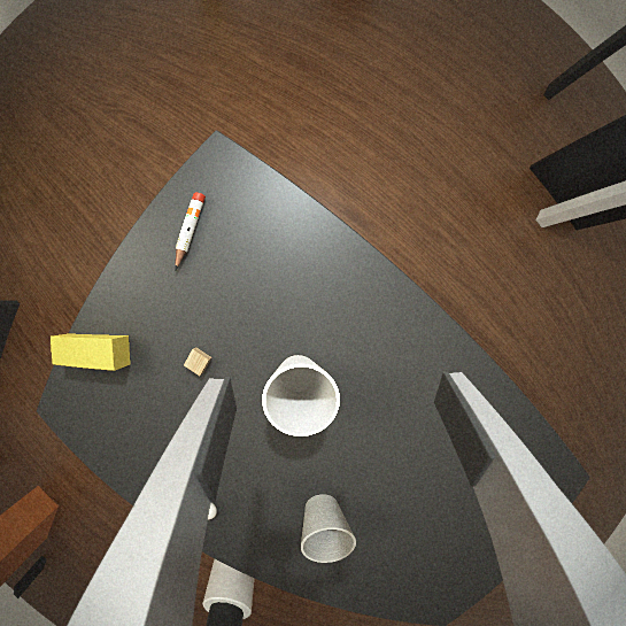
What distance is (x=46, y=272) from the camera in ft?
3.374

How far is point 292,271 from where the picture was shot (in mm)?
345

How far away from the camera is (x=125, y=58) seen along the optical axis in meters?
1.008

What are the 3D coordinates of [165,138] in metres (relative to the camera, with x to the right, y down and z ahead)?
(-0.655, -0.777, 1.059)

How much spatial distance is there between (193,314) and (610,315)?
2.322 meters

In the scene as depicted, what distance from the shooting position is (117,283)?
0.328 meters

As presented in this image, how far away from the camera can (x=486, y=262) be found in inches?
46.59

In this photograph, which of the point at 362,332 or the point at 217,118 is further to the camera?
the point at 217,118

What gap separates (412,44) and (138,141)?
1.547 m

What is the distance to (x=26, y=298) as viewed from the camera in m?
1.020

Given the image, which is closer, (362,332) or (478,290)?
(362,332)

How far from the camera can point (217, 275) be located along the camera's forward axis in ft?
1.109

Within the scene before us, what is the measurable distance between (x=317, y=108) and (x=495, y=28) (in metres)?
1.796

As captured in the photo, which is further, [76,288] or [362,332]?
[76,288]

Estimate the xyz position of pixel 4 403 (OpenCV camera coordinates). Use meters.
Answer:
(-1.811, 0.530, 1.011)

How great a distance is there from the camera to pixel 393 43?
112.0cm

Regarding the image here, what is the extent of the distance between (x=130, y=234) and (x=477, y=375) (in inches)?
19.82
